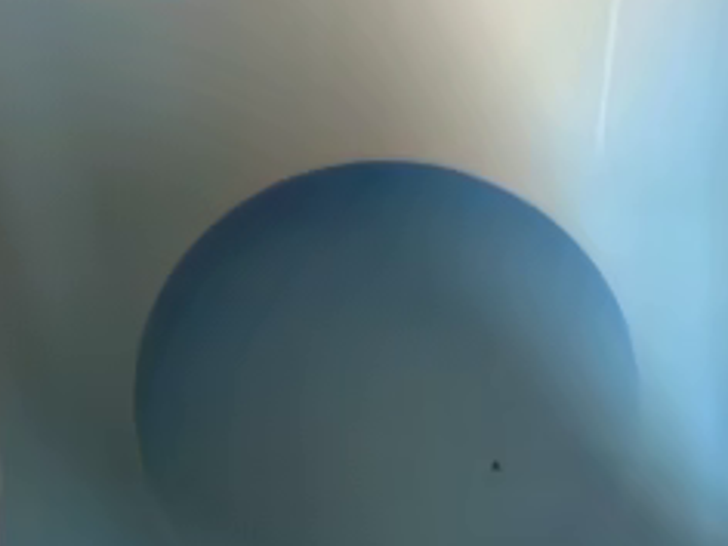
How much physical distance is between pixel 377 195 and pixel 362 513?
26mm

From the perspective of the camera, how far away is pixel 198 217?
0.075m

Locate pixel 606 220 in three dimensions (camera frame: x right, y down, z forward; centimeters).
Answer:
(1.8, -0.4, 7.5)

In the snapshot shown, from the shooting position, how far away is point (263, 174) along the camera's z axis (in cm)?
7.5

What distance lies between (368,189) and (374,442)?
0.020 m

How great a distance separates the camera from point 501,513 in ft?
0.264

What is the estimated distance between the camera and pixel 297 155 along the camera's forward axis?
74mm

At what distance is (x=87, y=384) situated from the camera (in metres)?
0.078

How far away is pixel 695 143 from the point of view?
7.4 cm

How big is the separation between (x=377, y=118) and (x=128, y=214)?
0.065 ft

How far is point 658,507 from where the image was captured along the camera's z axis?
80 millimetres

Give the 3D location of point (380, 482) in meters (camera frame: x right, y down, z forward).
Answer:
(0.001, 0.017, 0.080)

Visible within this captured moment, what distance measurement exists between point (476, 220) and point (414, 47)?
1.3 centimetres

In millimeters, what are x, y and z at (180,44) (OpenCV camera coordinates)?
(-13, -16, 73)

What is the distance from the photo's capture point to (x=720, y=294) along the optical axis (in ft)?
0.249

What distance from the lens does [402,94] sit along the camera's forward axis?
73mm
